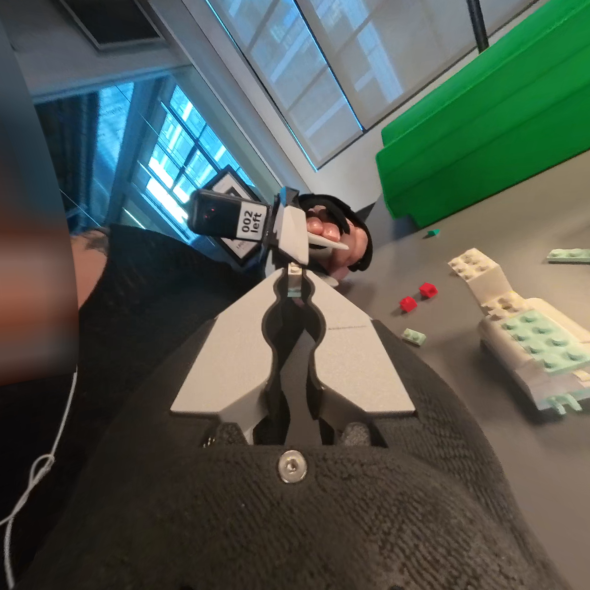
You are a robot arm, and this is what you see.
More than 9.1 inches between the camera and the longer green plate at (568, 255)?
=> no
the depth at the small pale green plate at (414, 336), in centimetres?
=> 17
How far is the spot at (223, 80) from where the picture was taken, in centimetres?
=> 266
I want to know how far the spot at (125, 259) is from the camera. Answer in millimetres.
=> 311
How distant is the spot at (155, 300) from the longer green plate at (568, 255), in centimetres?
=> 37
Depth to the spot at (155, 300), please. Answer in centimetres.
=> 30
